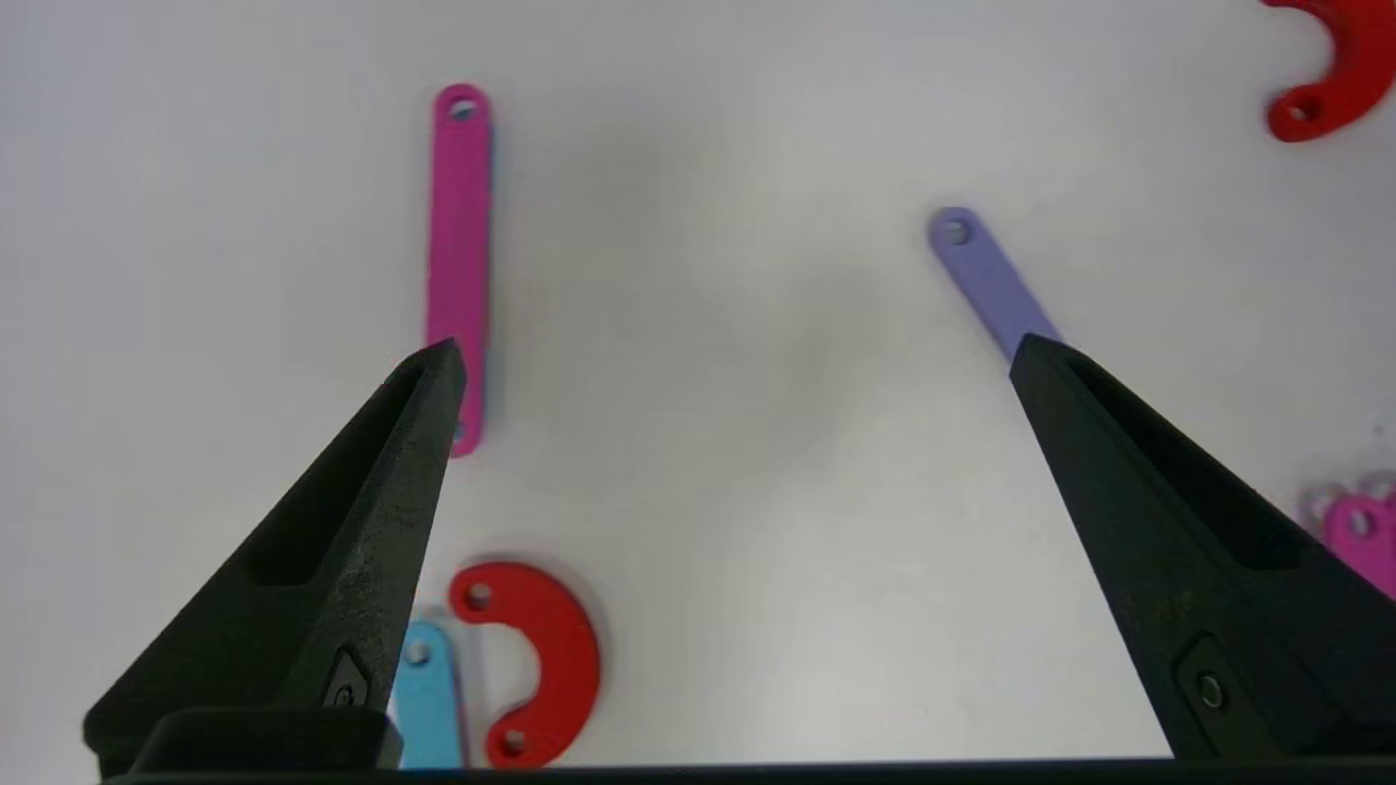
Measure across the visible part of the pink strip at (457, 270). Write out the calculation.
Real size ~ 2.0 cm
Edge pixels: (429, 270), (489, 270)
Size in the image = 489 - 429 = 60 px
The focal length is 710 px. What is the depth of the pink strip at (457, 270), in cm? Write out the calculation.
Depth = focal length * real size / size in the image = 710 * 2.0 / 60 = 23.7 cm
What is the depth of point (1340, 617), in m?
0.068
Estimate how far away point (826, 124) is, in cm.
25.6
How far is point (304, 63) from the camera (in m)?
0.269
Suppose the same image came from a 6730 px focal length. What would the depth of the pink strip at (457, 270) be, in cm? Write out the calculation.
Depth = focal length * real size / size in the image = 6730 * 2.0 / 60 = 224.3 cm
